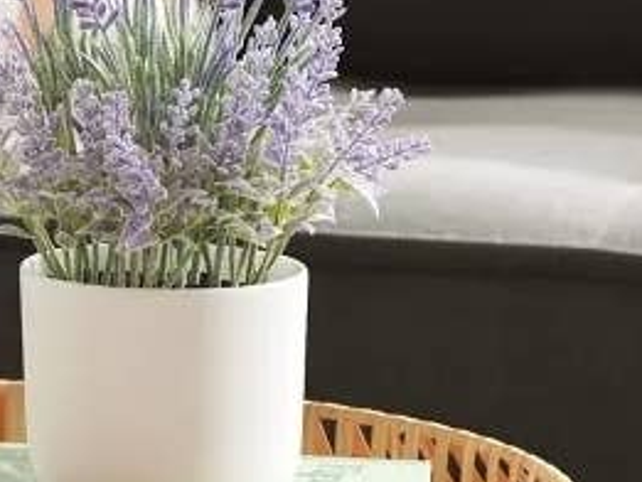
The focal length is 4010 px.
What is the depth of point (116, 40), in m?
1.366
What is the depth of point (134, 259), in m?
1.382
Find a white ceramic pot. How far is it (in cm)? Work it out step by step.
Position in the image: (166, 399)
Edges: (25, 392), (301, 409)
Size in pixels = sqrt((301 - 25)**2 + (409 - 392)**2) = 277 px
Real size ~ 9.6 cm
Depth = focal length * real size / size in pixels = 4010 * 9.6 / 277 = 139.0 cm
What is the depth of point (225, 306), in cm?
138.0
